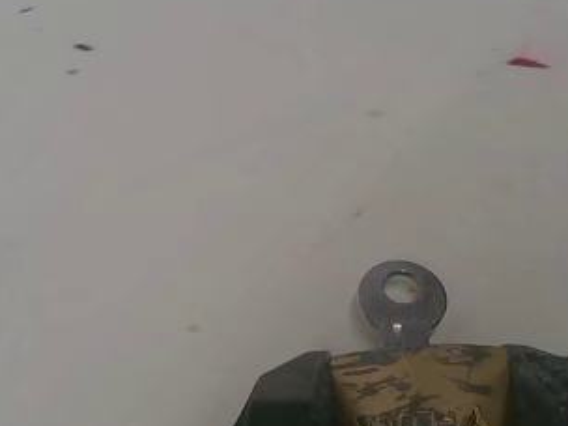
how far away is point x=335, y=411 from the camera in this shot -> ~8.5 cm.
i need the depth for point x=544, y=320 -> ~10.8 cm.
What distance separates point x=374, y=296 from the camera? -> ~10.9 cm.
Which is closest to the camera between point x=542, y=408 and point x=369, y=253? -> Point x=542, y=408.
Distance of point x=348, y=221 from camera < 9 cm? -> No.
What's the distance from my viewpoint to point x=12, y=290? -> ~11.8 cm.
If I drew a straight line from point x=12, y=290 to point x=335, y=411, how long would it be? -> ~6.0 cm.
